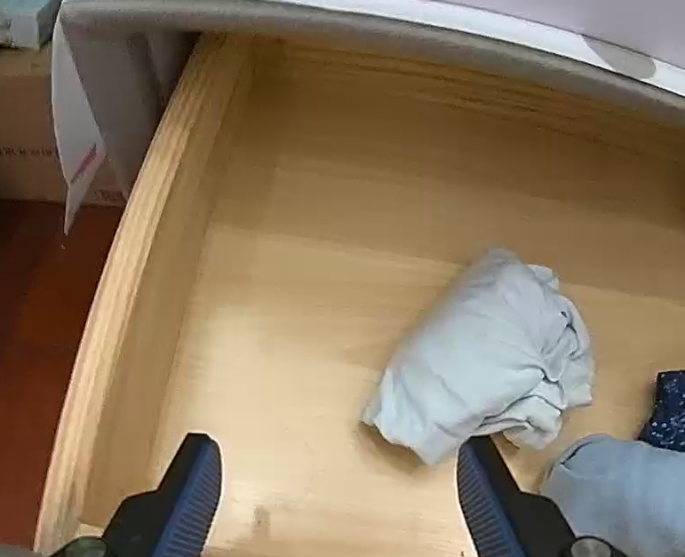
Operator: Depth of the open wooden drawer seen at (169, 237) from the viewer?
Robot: 22.8 cm.
